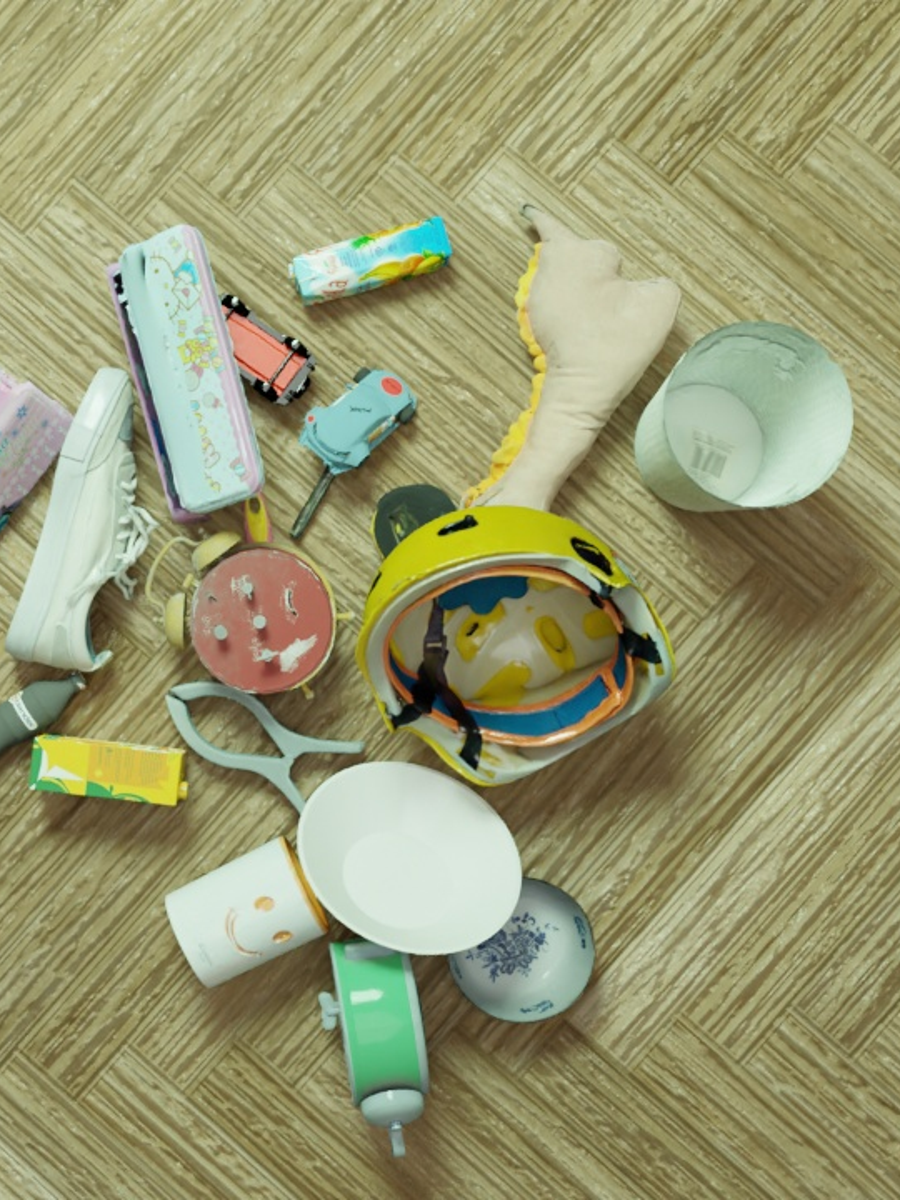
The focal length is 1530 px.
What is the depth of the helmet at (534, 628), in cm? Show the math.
Edge pixels: (379, 711), (620, 563)
Actual span ≈ 21.1 cm
Span in the image = √((620 - 379)² + (711 - 563)²) = 283 px
Distance = focal length × actual span / span in the image = 1530 × 21.1 / 283 = 114.1 cm
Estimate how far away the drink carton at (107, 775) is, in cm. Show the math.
Edge pixels: (30, 767), (187, 785)
Actual span ≈ 12.5 cm
Span in the image = √((187 - 30)² + (785 - 767)²) = 158 px
Distance = focal length × actual span / span in the image = 1530 × 12.5 / 158 = 121.0 cm
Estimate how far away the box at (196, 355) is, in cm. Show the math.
Edge pixels: (148, 240), (224, 509)
Actual span ≈ 21.7 cm
Span in the image = √((224 - 148)² + (509 - 240)²) = 280 px
Distance = focal length × actual span / span in the image = 1530 × 21.7 / 280 = 118.6 cm
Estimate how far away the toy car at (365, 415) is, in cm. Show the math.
Edge pixels: (315, 454), (400, 378)
Actual span ≈ 9.1 cm
Span in the image = √((400 - 315)² + (454 - 378)²) = 114 px
Distance = focal length × actual span / span in the image = 1530 × 9.1 / 114 = 122.1 cm
